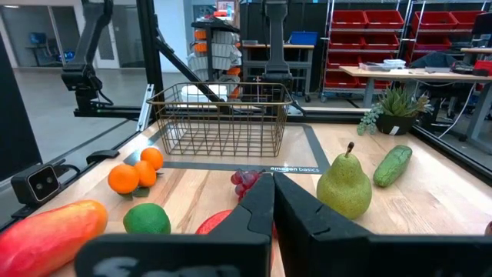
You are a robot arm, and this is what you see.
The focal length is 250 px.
<question>A puck slides from the green pear horizontally toward the left border of the image. Will it go over the image's central vertical line?</question>
<answer>yes</answer>
<question>If you stood in front of the camera, facing it, which way, left or right, would you turn your head to look straight at the green pear?</question>
<answer>left</answer>
<question>If a tool sits on the left side of the green cucumber in the camera's view and pushes it sideways, will the green cucumber move away from the gripper?</question>
<answer>yes</answer>
<question>Would shoving the green cucumber leftward bring it closer to the middle of the picture?</question>
<answer>yes</answer>
